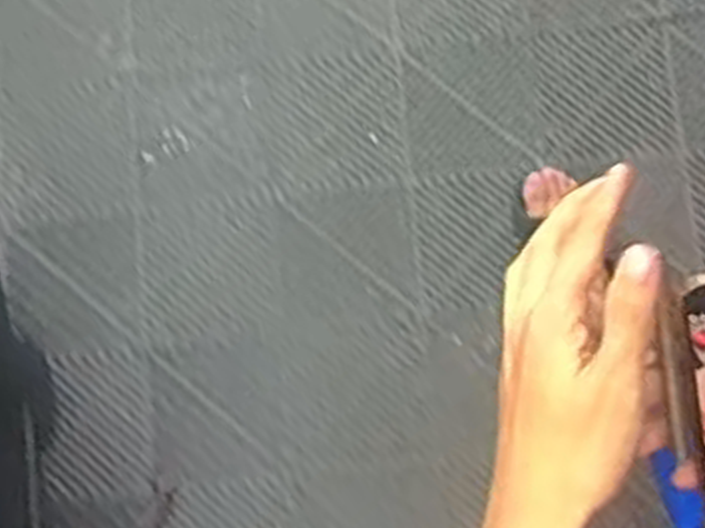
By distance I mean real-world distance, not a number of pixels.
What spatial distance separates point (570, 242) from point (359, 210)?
1108mm

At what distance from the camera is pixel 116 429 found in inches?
63.89

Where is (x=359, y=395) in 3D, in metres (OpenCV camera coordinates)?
(0.011, 0.180, 1.577)

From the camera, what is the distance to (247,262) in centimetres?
163.4

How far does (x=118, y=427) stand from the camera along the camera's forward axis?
1624 millimetres

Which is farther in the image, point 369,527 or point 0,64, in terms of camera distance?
point 0,64

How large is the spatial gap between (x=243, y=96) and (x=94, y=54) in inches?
9.18

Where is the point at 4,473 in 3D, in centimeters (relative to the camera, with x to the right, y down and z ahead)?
(-34.2, 20.6, 117.1)

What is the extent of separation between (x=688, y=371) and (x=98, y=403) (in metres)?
1.237

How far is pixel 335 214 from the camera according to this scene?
1.626 meters

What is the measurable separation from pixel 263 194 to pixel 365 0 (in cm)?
32.9

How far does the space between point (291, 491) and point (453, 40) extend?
682 mm

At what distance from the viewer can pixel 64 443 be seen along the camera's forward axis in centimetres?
161.8

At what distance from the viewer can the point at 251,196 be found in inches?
64.99

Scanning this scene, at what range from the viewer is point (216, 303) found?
163.3cm

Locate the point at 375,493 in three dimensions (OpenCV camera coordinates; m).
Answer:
(0.032, 0.310, 1.560)

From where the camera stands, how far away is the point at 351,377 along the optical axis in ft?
5.198

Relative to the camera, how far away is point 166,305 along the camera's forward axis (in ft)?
5.396

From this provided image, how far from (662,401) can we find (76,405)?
4.072 ft
